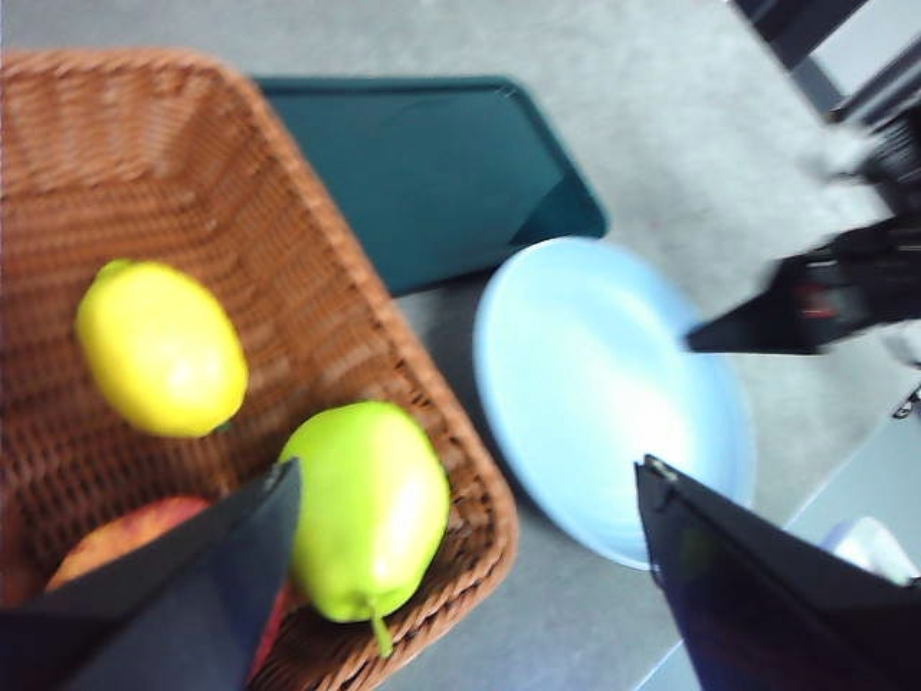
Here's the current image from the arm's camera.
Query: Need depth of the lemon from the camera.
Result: around 24.6cm
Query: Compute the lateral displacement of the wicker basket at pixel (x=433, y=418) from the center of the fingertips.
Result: left 1.7cm
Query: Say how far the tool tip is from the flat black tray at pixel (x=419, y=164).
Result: around 35.7cm
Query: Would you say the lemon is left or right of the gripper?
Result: left
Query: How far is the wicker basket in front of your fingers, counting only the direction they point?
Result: around 15.3cm
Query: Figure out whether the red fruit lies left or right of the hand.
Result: left
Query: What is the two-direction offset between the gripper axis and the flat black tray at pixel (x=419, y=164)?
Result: left 3.6cm, up 3.1cm
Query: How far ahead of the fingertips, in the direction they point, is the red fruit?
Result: around 6.1cm
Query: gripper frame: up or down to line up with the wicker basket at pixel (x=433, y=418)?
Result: down
